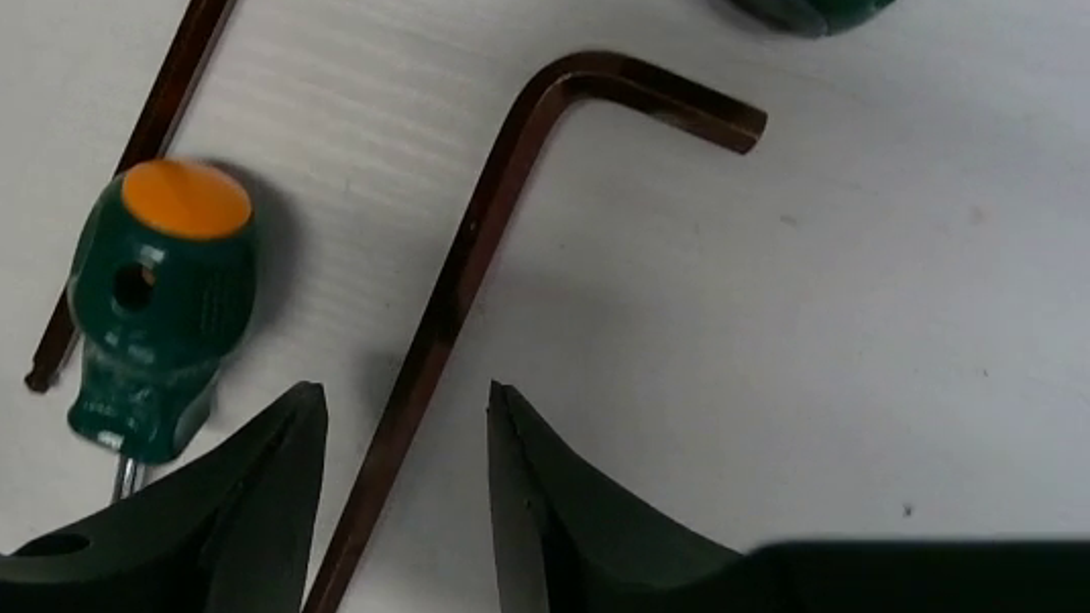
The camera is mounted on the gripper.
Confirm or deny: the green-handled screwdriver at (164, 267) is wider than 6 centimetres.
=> No
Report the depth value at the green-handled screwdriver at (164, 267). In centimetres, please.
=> About 13.2 centimetres.
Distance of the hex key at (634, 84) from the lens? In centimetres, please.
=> I'd estimate 13.6 centimetres.
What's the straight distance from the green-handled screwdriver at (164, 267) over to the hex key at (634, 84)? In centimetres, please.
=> I'd say 8.5 centimetres.
